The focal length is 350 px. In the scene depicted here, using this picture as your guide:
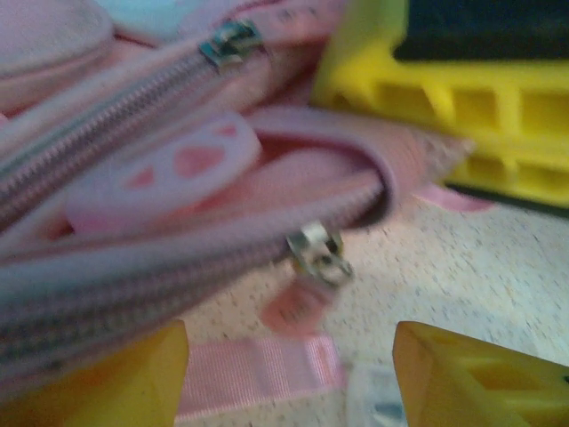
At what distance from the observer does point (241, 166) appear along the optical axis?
62 millimetres

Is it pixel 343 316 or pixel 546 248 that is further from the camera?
pixel 546 248

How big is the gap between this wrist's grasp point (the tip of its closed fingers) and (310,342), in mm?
86

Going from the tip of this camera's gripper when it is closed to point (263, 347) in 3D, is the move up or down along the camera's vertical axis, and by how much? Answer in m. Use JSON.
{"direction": "down", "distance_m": 0.030}

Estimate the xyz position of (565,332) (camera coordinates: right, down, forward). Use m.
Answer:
(0.184, 0.078, 0.223)

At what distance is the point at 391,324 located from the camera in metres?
0.20

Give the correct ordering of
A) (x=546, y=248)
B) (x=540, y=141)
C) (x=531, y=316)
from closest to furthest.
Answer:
(x=540, y=141) → (x=531, y=316) → (x=546, y=248)

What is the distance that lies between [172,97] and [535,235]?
0.30 m

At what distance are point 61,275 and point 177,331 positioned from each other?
4.2 centimetres

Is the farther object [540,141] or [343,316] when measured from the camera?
[343,316]

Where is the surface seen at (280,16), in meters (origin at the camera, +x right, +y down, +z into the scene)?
(-0.001, -0.050, 0.087)

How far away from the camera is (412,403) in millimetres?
81

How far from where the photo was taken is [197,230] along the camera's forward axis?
56 mm

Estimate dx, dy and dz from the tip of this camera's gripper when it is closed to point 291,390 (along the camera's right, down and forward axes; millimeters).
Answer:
(2, 48, 66)

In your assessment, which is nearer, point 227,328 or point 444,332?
point 444,332

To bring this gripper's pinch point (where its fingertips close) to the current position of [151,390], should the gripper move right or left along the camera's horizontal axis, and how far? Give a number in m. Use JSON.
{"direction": "left", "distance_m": 0.029}

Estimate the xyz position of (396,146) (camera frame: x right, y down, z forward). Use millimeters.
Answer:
(20, -12, 62)

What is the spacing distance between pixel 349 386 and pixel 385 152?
5.69 inches

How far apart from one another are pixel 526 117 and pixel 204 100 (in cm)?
6.4

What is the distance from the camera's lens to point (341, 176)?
0.06 meters

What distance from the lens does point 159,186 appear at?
6.1cm

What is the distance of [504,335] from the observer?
0.21m

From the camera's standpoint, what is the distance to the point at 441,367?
6.6 centimetres

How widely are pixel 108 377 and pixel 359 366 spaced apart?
0.462ft

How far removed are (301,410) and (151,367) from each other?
0.357ft

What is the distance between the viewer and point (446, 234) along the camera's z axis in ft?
0.81

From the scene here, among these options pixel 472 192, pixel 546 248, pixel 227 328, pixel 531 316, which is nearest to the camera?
pixel 472 192
